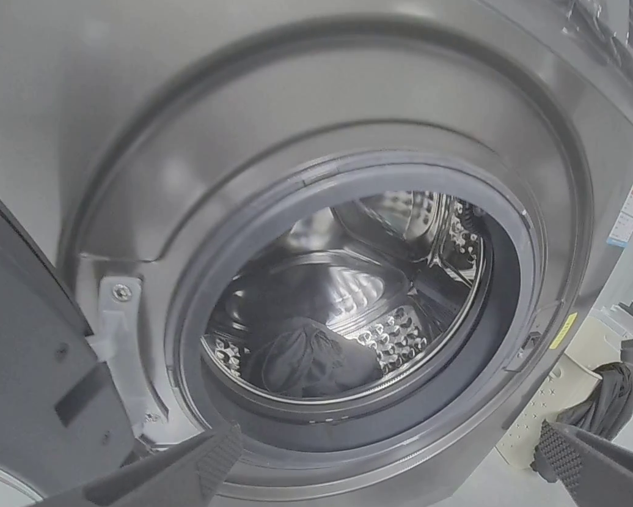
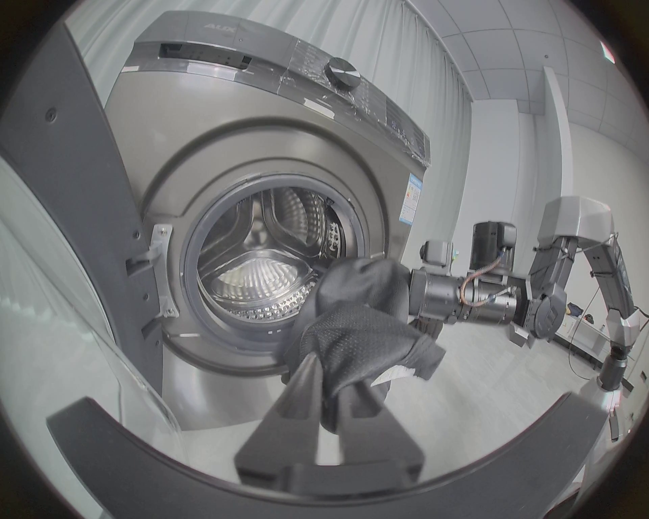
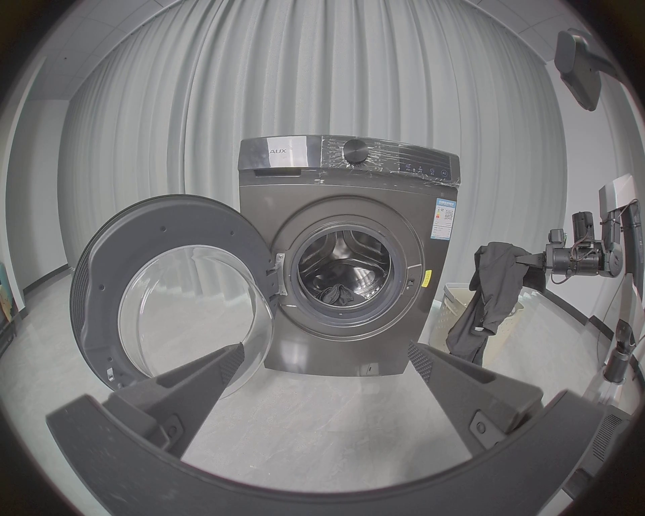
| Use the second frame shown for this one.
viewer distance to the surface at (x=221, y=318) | 29.2 cm. |
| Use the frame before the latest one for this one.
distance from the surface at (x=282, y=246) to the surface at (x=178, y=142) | 43.8 cm. |
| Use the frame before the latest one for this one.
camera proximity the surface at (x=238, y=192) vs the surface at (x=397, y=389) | The surface at (x=238, y=192). |
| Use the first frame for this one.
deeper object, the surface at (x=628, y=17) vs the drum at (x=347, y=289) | The drum at (x=347, y=289). |
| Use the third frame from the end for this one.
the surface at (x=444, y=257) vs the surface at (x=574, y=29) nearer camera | The surface at (x=574, y=29). |
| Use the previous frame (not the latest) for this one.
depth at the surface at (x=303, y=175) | 23.6 cm. |
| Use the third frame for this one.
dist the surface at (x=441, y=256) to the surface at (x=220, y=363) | 55.3 cm. |
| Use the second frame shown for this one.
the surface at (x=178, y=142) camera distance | 13.8 cm. |
